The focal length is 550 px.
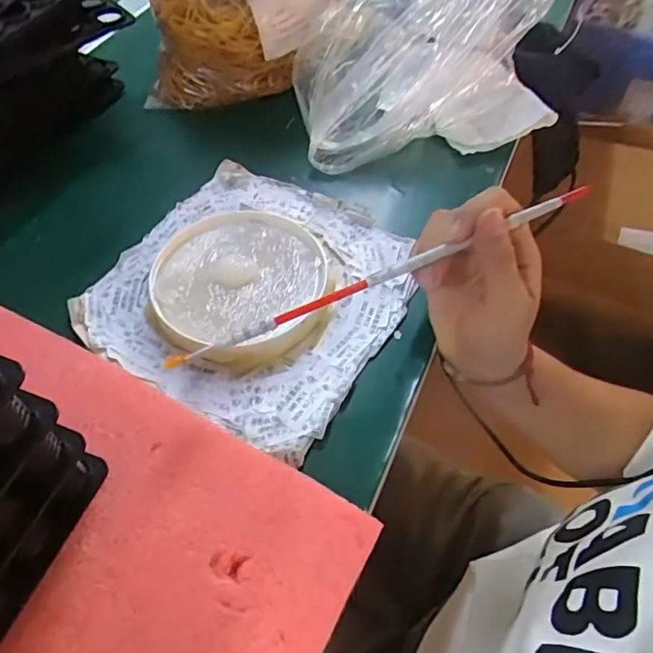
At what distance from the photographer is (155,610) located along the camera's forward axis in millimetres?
262

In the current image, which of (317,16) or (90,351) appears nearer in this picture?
(90,351)

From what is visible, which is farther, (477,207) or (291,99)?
(291,99)

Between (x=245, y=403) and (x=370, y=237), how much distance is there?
0.16 metres

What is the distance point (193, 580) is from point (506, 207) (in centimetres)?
25.4

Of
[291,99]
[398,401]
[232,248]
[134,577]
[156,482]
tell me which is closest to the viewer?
[134,577]

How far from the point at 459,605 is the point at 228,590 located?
274 mm

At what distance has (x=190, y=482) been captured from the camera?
298mm

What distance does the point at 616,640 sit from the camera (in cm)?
24.6

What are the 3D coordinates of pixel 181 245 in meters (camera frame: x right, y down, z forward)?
(-0.103, -0.058, 0.390)

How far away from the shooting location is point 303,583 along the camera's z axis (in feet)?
0.88

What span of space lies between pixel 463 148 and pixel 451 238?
205 mm

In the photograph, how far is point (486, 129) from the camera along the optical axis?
1.587 ft

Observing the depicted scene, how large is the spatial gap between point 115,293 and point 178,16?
246mm

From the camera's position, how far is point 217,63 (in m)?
0.47

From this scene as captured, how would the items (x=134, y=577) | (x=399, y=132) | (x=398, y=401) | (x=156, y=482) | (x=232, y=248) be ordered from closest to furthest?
(x=134, y=577) → (x=156, y=482) → (x=398, y=401) → (x=232, y=248) → (x=399, y=132)

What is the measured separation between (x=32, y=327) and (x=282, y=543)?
216 millimetres

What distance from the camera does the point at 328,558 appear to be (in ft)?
0.90

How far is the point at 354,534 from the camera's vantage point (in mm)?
282

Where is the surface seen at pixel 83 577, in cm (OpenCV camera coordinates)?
(-12.0, 12.4, 27.0)

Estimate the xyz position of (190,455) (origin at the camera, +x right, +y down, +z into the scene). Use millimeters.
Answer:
(-76, 72, 307)

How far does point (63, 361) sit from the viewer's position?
34.4 centimetres

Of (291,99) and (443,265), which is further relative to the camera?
(291,99)
